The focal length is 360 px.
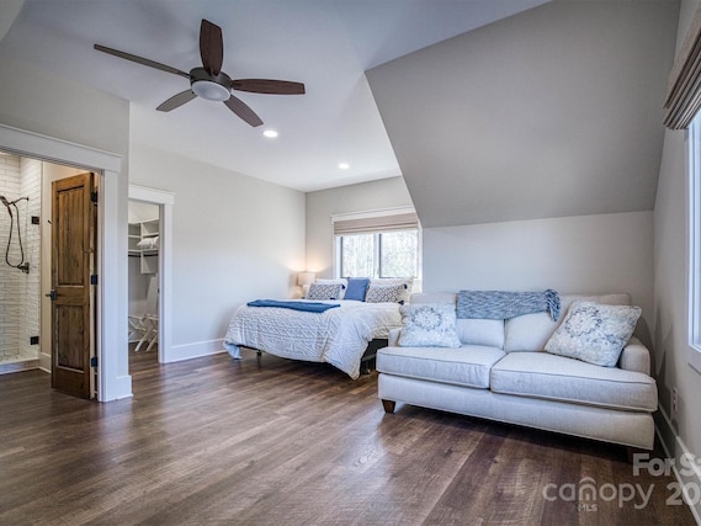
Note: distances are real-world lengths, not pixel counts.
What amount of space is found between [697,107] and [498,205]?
1.83 metres

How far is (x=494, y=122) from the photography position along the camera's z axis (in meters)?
2.70

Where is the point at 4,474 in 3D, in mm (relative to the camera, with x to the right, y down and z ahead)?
(-1858, 1141, 2006)

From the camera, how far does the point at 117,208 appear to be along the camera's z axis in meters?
3.30

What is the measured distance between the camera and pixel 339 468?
1995 mm

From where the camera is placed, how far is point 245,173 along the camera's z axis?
17.9ft

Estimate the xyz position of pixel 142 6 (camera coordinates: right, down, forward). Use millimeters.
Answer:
(-1216, -1503, 2151)

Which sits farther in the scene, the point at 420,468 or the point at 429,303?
the point at 429,303

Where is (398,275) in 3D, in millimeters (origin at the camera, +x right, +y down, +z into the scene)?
(778, 199, 5666)

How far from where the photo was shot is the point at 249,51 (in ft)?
8.35

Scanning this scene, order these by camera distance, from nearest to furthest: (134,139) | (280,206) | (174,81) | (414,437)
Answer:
(414,437), (174,81), (134,139), (280,206)

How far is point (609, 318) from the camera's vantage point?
2.33 metres

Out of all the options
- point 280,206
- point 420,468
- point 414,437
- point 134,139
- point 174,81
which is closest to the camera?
point 420,468

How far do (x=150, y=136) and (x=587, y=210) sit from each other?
14.9ft

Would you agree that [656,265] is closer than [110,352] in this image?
Yes

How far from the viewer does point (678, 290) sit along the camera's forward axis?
195cm

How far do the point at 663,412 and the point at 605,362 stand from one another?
1.61 ft

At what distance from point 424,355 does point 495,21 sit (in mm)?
2252

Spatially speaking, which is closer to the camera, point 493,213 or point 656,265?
point 656,265

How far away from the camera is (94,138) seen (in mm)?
3173

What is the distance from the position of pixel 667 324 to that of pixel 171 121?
455 cm

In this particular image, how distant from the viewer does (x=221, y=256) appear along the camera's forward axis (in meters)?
5.21

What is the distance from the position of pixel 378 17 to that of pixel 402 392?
2.55 meters
